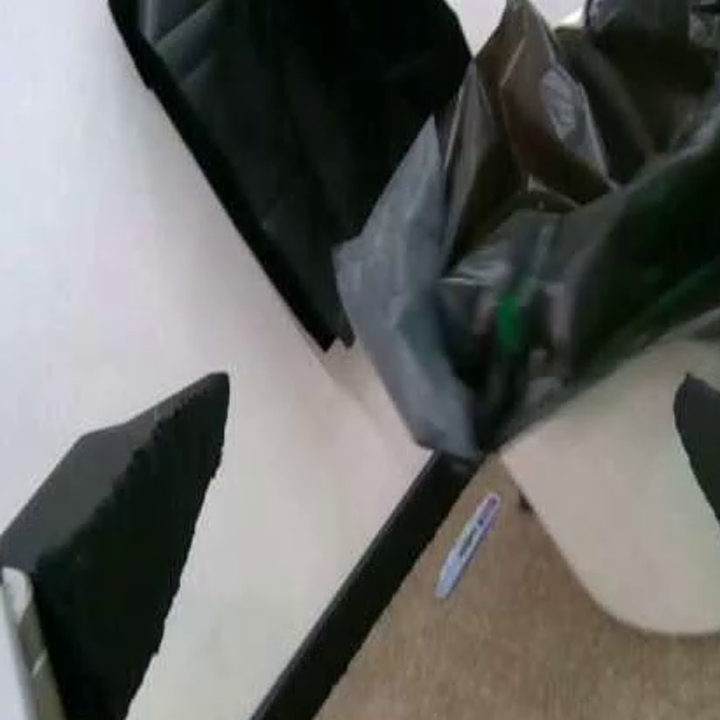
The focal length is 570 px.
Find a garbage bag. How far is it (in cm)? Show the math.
Pixel: (298, 79)
Edges: (205, 173), (454, 16)
Size in the image = sqrt((454 - 205)^2 + (173 - 16)^2) = 294 px
Physical size: about 24.8 cm
Depth = focal length * physical size / size in the image = 570 * 24.8 / 294 = 48.1 cm
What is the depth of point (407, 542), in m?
0.61
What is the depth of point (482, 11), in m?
0.66
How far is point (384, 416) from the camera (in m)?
0.60
